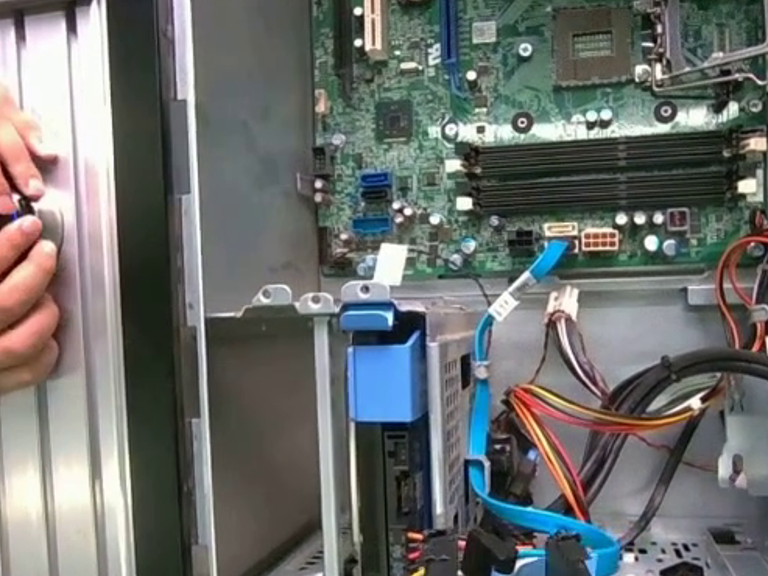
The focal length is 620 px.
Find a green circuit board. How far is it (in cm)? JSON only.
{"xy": [553, 42], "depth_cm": 33.2}
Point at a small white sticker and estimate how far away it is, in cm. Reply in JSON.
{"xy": [391, 260], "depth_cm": 30.3}
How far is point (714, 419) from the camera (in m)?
0.34
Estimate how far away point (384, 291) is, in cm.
20.7
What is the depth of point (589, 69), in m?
0.33
